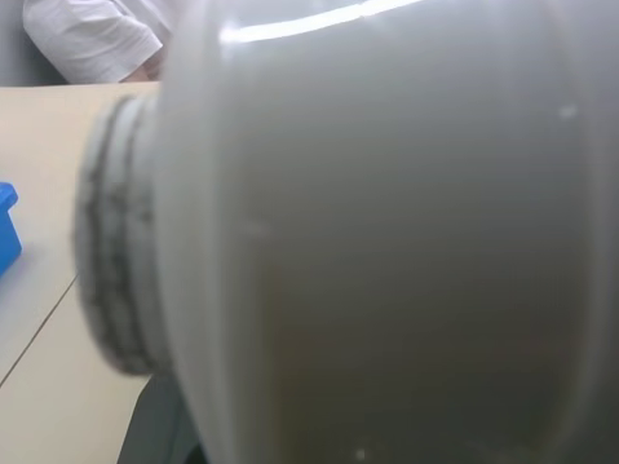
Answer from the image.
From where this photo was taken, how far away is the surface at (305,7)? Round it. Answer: The camera is 3 inches from the surface at (305,7).
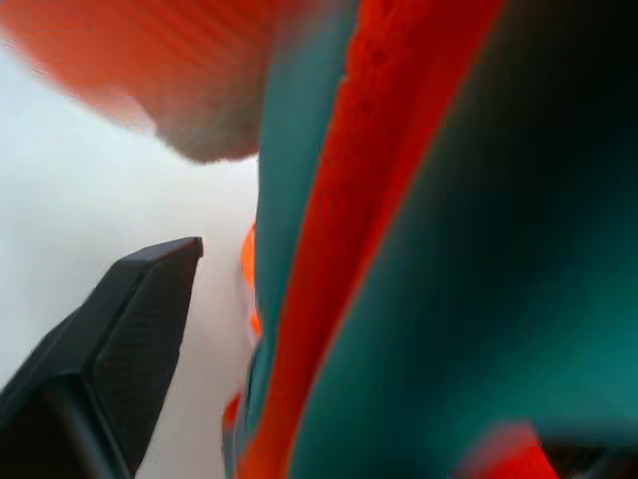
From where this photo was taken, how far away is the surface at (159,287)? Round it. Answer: The camera is 3 inches from the surface at (159,287).
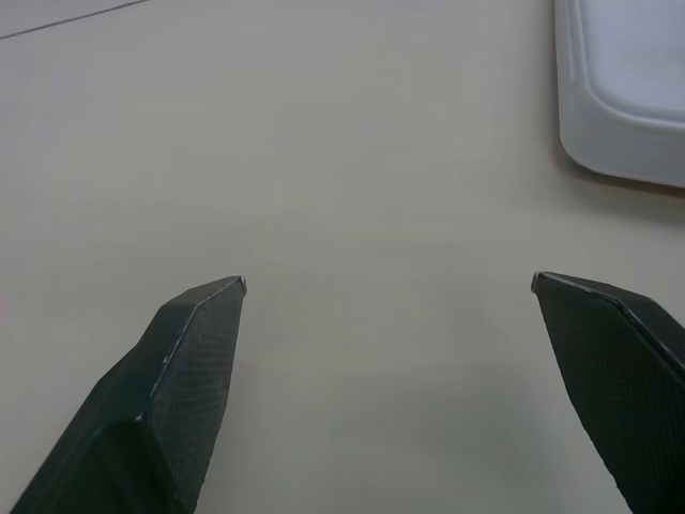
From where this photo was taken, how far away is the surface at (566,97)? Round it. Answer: The camera is 6 inches from the surface at (566,97).
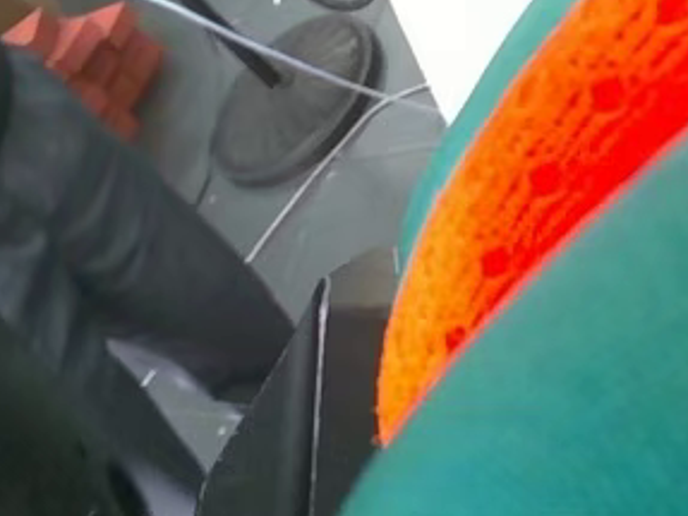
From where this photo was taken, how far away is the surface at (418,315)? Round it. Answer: The camera is 3 inches from the surface at (418,315).
